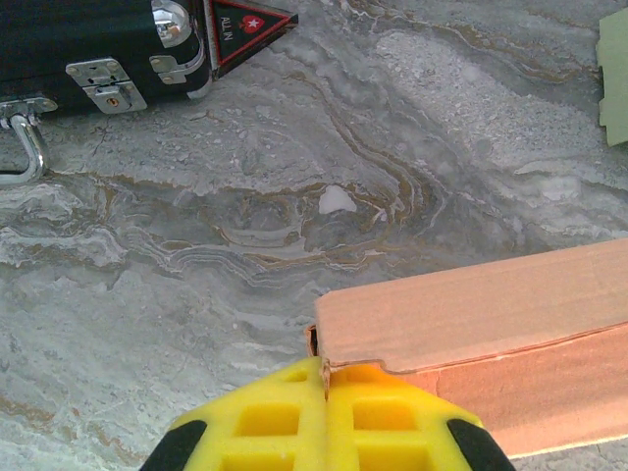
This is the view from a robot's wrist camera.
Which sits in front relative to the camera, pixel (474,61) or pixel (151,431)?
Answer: Pixel (151,431) is closer to the camera.
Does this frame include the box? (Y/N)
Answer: Y
